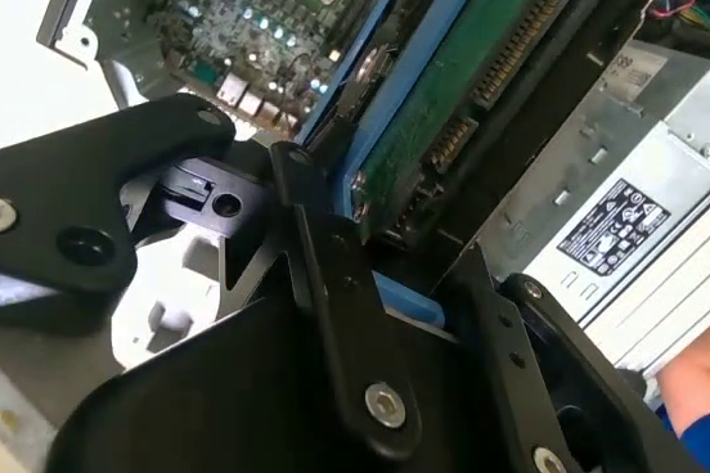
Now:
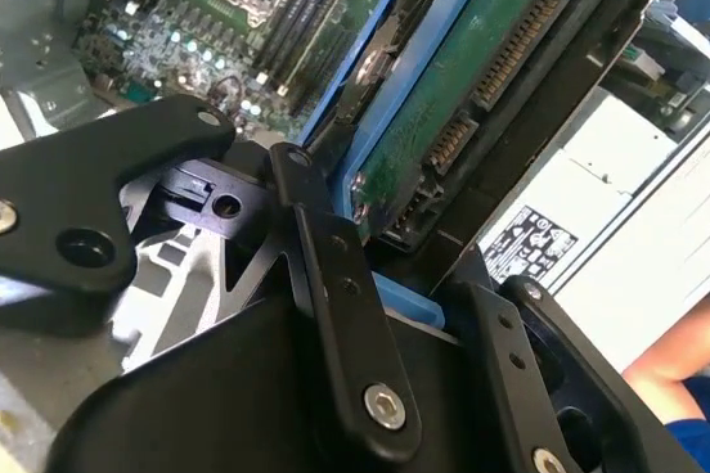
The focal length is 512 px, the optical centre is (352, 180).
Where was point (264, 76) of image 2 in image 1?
[336, 54]
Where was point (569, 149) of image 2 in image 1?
[670, 121]
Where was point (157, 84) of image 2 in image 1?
[227, 62]
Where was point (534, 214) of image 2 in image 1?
[629, 187]
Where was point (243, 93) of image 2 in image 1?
[312, 72]
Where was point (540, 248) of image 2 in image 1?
[632, 223]
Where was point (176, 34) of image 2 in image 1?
[249, 10]
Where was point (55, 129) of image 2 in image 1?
[147, 100]
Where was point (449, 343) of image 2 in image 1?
on the gripper
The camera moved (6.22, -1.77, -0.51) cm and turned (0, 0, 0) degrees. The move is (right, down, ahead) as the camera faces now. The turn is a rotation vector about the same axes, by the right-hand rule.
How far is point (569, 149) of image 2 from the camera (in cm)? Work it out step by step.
In image 1: (670, 121)
Lens distortion: small
Without the rotation = (670, 121) rotated by (0, 0, 0) degrees = (670, 121)
Parallax in x = 670 − 569 = 101 px
Pixels from centre = 670 − 352 = 318 px
Depth = (focal length × move right − pixels from centre × move ahead) / parallax = (512 × 6.22 − 318 × (-0.51)) / 101 = (3184.64 − (-162.18)) / 101 = 3346.82 / 101 = 33.1 cm
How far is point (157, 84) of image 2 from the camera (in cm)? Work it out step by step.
In image 1: (227, 62)
Lens distortion: small
Without the rotation = (227, 62) rotated by (0, 0, 0) degrees = (227, 62)
Parallax in x = 227 − 157 = 70 px
Pixels from centre = 227 − 352 = -125 px
Depth = (focal length × move right − pixels from centre × move ahead) / parallax = (512 × 6.22 − (-125) × (-0.51)) / 70 = (3184.64 − 63.75) / 70 = 3120.89 / 70 = 44.6 cm
